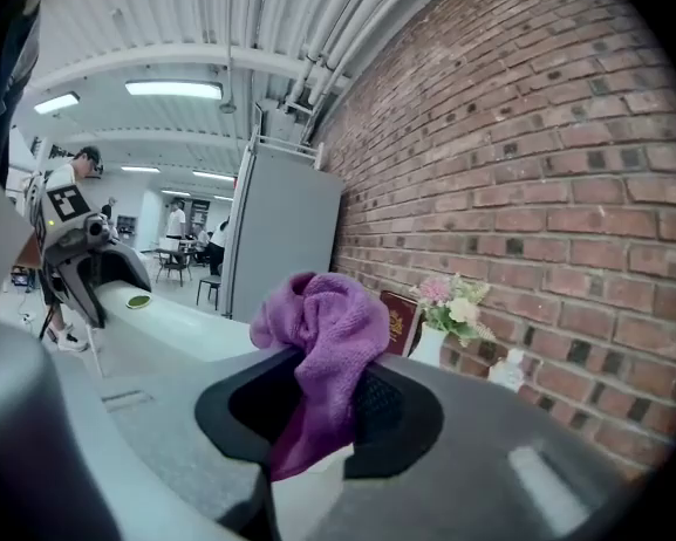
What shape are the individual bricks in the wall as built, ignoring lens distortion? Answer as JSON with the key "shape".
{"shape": "rectangular"}

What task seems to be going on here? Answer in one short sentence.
A gripper is holding a purple cloth over a table, perhaps to move it or wipe with it.

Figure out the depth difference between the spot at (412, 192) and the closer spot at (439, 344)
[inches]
9 inches

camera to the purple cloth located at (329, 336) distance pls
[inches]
4 inches

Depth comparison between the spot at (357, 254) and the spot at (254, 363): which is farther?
The spot at (357, 254)

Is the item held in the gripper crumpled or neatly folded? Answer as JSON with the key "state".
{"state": "crumpled"}

